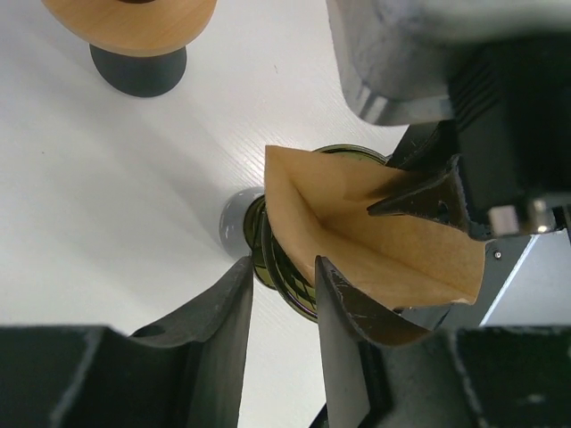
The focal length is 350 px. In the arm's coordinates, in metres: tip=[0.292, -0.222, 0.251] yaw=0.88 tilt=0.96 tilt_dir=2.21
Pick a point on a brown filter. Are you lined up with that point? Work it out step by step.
Brown filter: pixel (407, 260)
Where the gripper would land if it went straight down: (215, 240)
Gap right in the image: about 0.080 m
Gap up in the image: about -0.008 m
Image right, in the arm's axes = (cos(yaw), sin(yaw)) = (cos(0.88), sin(0.88)) = (0.637, 0.771)
Image up, in the arm's axes = (-sin(yaw), cos(yaw)) = (-0.771, 0.637)
Move = gap right * image right + gap up * image up = 0.080 * (0.637, 0.771) + (-0.008) * (-0.771, 0.637) = (0.057, 0.057) m
Target = tip + move = (0.292, -0.222) + (0.057, 0.057) = (0.349, -0.165) m
Length of the move = sqrt(0.057^2 + 0.057^2) = 0.081 m
Lined up (within 0.02 m)? 0.081 >= 0.02, so no
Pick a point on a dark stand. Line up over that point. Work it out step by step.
Dark stand: pixel (152, 76)
Where the gripper would land if it went straight down: (215, 240)
Gap right in the image: about -0.065 m
Gap up in the image: about 0.160 m
Image right, in the arm's axes = (cos(yaw), sin(yaw)) = (cos(0.88), sin(0.88)) = (0.637, 0.771)
Image up, in the arm's axes = (-sin(yaw), cos(yaw)) = (-0.771, 0.637)
Move = gap right * image right + gap up * image up = -0.065 * (0.637, 0.771) + 0.160 * (-0.771, 0.637) = (-0.165, 0.052) m
Target = tip + move = (0.292, -0.222) + (-0.165, 0.052) = (0.127, -0.170) m
Length of the move = sqrt((-0.165)^2 + 0.052^2) = 0.173 m
Lined up before the move (within 0.02 m)? 0.173 >= 0.02, so no
